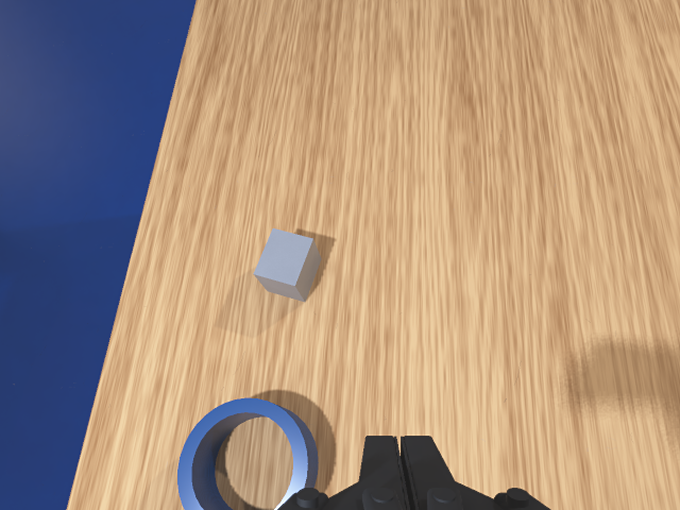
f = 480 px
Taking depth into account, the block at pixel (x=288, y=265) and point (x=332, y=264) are 6 centimetres apart.
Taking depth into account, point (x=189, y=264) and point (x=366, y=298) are 18 centimetres apart.
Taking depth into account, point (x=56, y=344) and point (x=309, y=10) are 107 centimetres apart.
